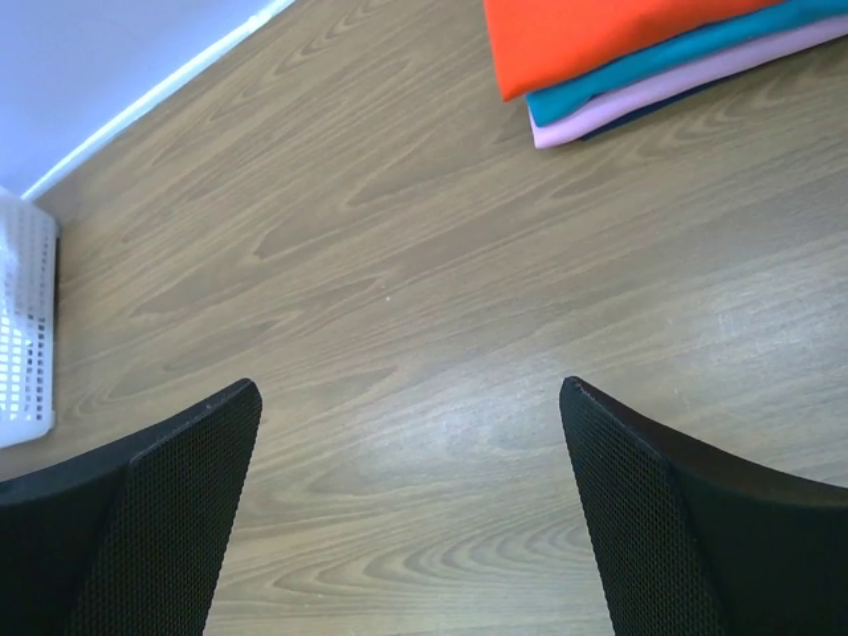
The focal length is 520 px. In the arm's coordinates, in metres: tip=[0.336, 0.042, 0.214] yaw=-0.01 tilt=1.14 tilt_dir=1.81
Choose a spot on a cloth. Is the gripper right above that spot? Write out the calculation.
Cloth: at (554, 102)
Spot straight below the gripper: (576, 409)
Error right in the image ≈ 0.013 m (measured in the arm's xy plane; from this camera angle, the point appears left of the landing spot)
Error up in the image ≈ 0.174 m
Image right, in the arm's axes = (cos(yaw), sin(yaw)) = (cos(-0.01), sin(-0.01)) = (1.000, -0.010)
Image up, in the arm's axes = (-sin(yaw), cos(yaw)) = (0.010, 1.000)
Move = error right × image right + error up × image up = 0.013 × (1.000, -0.010) + 0.174 × (0.010, 1.000) = (0.015, 0.174) m
Goal = tip + move = (0.336, 0.042) + (0.015, 0.174) = (0.351, 0.216) m
Distance to move = √(0.015² + 0.174²) = 0.175 m
Lined up (within 0.02 m)? 0.175 ≥ 0.02, so no
